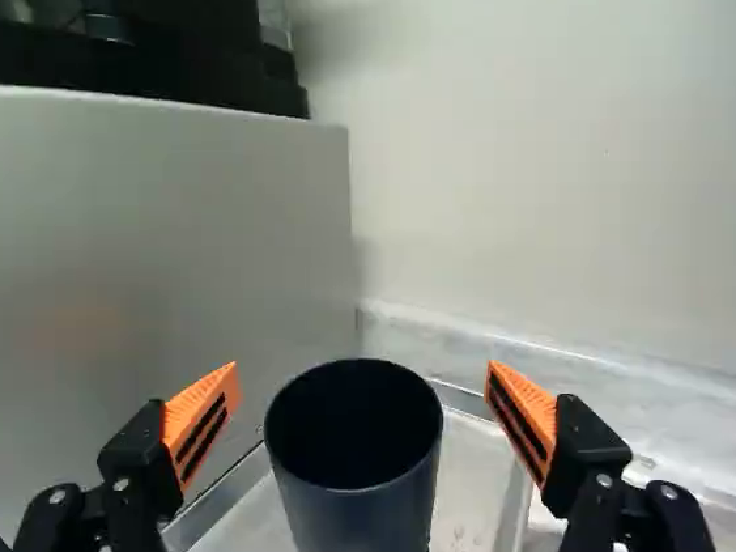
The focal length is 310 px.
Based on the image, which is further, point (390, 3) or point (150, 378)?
point (390, 3)

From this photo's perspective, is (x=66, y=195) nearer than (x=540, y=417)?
No

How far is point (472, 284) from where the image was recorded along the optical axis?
15.50 inches

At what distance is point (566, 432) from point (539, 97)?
320mm

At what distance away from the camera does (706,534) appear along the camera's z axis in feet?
0.273

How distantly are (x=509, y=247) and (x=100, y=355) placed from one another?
37.6 cm

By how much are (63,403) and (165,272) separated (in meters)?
0.090

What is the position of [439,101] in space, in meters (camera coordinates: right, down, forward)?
(0.078, -0.191, 0.362)

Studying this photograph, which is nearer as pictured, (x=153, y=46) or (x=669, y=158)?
(x=153, y=46)

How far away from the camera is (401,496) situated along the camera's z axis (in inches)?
4.70

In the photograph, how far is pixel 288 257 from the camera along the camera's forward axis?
0.299 metres

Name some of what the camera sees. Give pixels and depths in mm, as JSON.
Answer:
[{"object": "dark cup", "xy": [368, 535], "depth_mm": 119}, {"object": "wall", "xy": [557, 169], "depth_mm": 323}]

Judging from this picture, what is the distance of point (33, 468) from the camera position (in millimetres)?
152

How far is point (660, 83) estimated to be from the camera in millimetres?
271

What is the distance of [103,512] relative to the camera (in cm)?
9.3

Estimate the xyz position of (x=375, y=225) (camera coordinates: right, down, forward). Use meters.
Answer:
(0.010, -0.069, 0.442)

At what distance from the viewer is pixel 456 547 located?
0.777 feet

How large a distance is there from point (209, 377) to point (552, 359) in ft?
1.143
